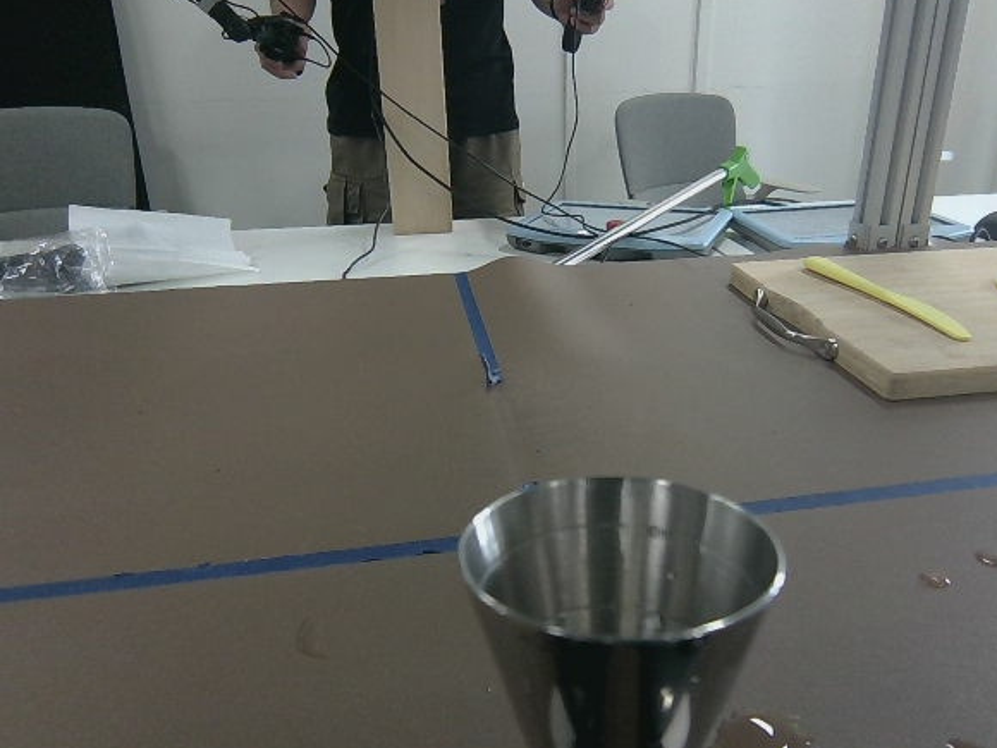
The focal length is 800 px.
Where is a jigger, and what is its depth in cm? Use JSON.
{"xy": [624, 590], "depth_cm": 19.5}
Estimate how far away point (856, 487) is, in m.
0.367
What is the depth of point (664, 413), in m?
0.437
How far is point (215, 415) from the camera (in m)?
0.440
